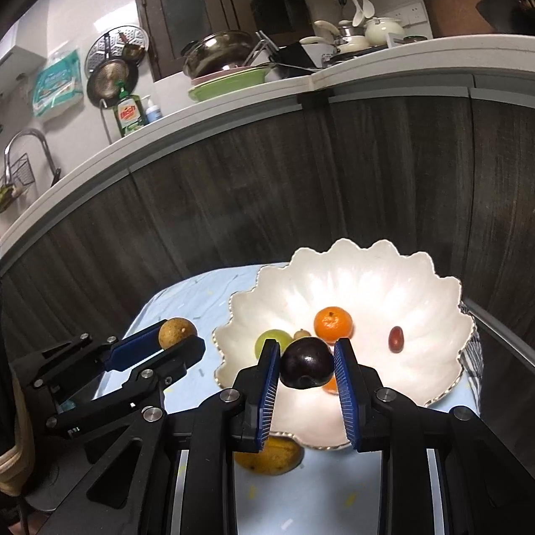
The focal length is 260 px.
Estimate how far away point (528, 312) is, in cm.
25.6
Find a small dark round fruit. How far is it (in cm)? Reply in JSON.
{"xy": [305, 367], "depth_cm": 11.6}
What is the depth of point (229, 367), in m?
0.261
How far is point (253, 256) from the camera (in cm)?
63.2
